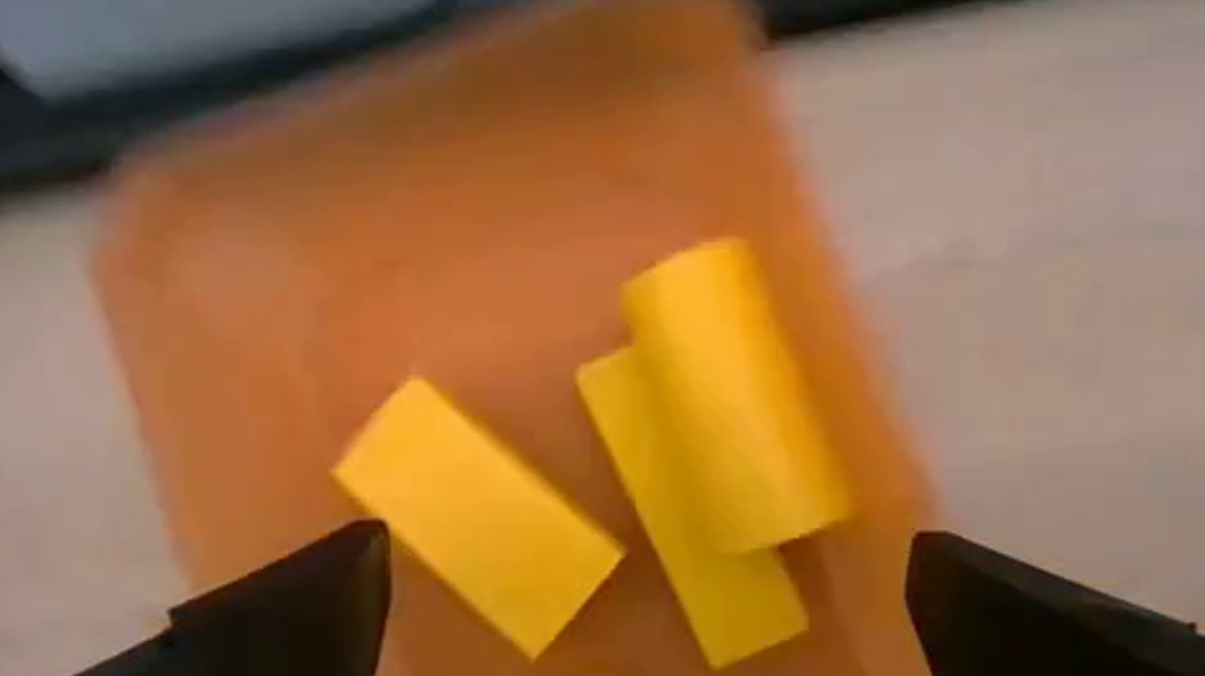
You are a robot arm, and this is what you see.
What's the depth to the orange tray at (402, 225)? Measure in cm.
21.1cm from the camera.
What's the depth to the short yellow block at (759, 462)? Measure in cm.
15.0cm from the camera.
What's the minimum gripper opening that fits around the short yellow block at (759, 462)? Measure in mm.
Close to 26mm.
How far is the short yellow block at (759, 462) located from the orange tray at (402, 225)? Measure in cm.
11.4cm
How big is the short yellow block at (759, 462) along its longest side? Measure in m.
Roughly 0.056m at its longest.
